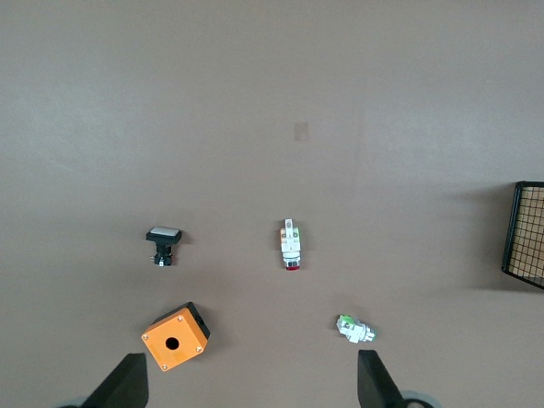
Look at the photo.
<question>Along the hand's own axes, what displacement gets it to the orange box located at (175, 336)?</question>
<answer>15.1 centimetres to the left; 14.7 centimetres down; 38.3 centimetres forward</answer>
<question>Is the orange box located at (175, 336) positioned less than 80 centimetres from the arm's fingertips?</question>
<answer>yep</answer>
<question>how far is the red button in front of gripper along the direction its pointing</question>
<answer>40.7 centimetres</answer>
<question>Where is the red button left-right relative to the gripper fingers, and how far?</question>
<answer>3.2 centimetres to the right</answer>
